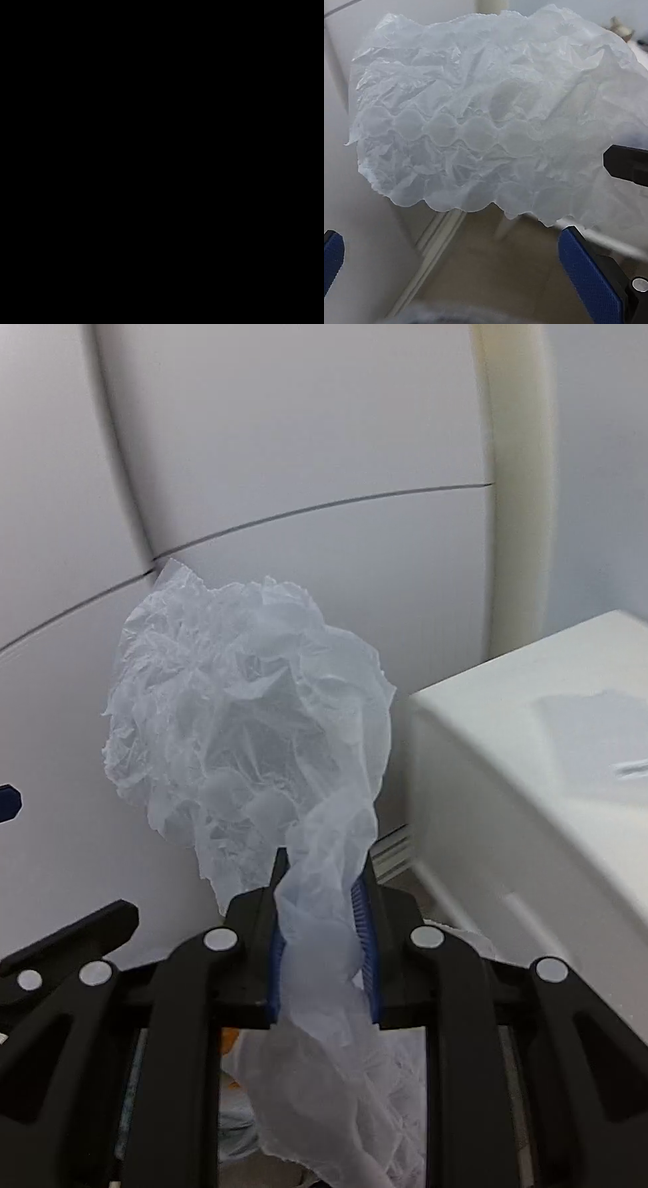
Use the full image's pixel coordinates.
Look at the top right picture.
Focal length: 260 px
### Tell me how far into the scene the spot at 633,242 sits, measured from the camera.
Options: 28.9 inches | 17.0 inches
17.0 inches

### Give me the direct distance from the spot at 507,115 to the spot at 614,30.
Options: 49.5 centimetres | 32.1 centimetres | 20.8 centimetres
49.5 centimetres

